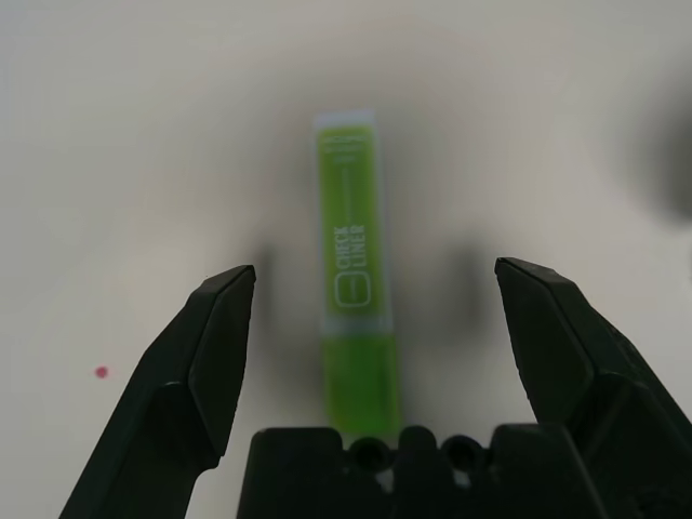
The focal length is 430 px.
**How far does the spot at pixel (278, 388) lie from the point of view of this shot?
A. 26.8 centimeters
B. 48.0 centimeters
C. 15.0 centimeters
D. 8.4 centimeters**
C. 15.0 centimeters

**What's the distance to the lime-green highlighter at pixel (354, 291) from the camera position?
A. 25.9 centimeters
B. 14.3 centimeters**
B. 14.3 centimeters

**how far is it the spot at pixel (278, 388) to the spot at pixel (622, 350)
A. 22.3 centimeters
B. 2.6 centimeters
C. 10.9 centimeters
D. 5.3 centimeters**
C. 10.9 centimeters

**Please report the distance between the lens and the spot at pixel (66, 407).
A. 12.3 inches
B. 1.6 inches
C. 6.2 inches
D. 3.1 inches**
C. 6.2 inches

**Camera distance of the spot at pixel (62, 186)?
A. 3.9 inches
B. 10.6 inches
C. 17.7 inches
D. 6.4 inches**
D. 6.4 inches

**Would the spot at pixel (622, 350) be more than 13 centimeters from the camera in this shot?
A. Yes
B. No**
B. No

